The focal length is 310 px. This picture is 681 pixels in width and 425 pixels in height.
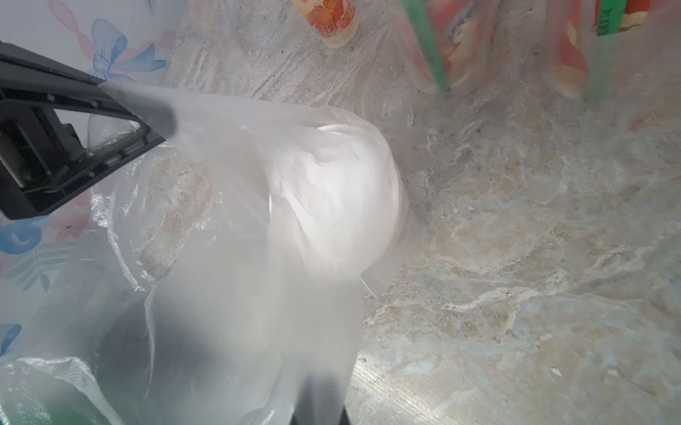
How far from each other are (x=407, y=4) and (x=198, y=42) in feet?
1.624

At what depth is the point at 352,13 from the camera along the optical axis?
1.373 feet

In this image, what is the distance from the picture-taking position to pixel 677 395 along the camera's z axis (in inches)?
10.73

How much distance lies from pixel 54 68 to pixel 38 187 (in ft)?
0.172

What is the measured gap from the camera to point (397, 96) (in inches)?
16.02

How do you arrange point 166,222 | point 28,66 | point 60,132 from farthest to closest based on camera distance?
point 166,222 > point 60,132 > point 28,66

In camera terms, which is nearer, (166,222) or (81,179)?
(81,179)

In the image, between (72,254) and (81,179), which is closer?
(81,179)

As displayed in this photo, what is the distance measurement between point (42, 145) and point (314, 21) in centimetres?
34.4

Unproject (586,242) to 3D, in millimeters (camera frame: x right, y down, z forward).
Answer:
(242, 28, 312)

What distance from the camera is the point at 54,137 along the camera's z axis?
0.146 metres

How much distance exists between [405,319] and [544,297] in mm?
143

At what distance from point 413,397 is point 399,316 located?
3.32 inches

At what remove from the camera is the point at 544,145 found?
338mm

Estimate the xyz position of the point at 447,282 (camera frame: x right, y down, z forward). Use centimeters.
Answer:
(12.1, 7.5, 35.2)

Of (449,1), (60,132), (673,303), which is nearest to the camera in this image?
(60,132)

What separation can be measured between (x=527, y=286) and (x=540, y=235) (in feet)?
0.167

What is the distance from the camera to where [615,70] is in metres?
0.263

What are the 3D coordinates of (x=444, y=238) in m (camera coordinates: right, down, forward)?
(0.119, 0.028, 0.360)

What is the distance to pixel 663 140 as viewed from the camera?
0.303 m

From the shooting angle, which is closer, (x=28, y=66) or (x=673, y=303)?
(x=28, y=66)

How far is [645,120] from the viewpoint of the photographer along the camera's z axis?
0.310m

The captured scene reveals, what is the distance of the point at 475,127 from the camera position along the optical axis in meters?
0.366
